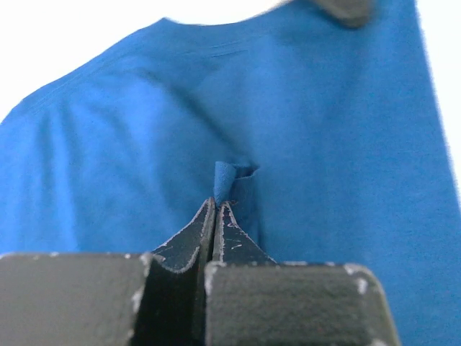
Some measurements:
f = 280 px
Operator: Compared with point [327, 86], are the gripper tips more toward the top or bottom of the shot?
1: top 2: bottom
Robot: 2
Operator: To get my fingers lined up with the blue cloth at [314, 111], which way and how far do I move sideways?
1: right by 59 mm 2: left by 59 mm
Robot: 1
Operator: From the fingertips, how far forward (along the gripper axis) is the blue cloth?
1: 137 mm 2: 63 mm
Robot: 2
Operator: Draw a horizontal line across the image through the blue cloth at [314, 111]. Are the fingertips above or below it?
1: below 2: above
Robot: 1
